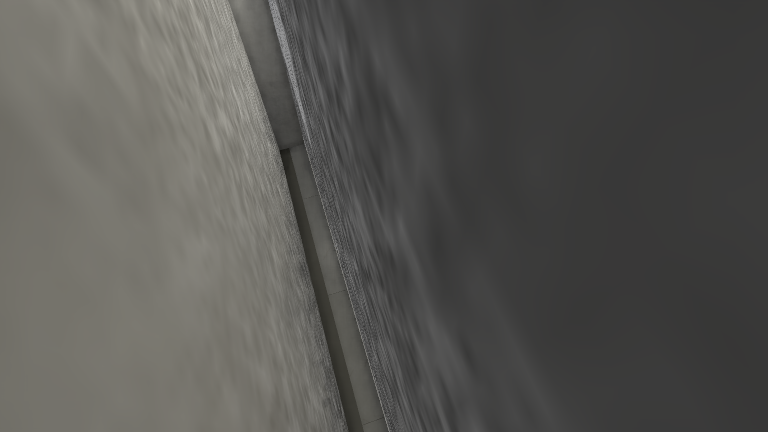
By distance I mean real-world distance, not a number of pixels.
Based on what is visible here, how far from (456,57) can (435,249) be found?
93mm

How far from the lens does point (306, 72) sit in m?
0.669

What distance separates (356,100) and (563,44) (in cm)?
22.0

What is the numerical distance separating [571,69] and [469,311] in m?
0.109

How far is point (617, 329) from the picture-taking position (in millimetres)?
73

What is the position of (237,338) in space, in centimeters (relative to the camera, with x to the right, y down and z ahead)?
(-15.4, 12.9, 42.3)

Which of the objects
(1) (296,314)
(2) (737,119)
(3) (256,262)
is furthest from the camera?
(1) (296,314)

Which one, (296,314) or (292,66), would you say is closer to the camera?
(296,314)

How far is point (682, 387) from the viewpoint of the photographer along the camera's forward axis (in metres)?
0.062

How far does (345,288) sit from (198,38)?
1.479 m

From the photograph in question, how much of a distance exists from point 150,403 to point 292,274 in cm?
97.0

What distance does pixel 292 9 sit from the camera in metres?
0.597

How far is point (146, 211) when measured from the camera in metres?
0.284

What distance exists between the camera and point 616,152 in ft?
0.204

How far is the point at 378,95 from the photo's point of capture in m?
0.207

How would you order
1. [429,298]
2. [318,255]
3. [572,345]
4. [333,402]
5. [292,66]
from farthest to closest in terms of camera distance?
[318,255]
[333,402]
[292,66]
[429,298]
[572,345]

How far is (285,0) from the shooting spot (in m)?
0.691

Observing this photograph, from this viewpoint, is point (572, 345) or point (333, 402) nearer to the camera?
point (572, 345)

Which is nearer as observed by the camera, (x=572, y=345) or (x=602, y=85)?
(x=602, y=85)

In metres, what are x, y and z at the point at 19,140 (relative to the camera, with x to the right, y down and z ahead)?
(-0.157, -0.033, 0.174)

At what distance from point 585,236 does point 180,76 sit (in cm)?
53.6

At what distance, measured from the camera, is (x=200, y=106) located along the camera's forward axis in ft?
1.836

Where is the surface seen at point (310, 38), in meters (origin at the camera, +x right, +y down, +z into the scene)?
(-0.084, -0.202, 0.459)
